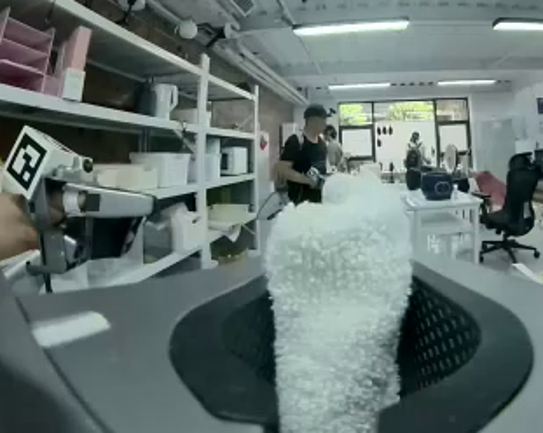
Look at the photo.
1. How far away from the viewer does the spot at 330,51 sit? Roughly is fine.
3.5 meters.
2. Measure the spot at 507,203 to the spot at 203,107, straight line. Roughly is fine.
2.8 meters.
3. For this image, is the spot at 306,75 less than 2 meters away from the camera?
Nope.
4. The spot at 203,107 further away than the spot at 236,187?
Nope.
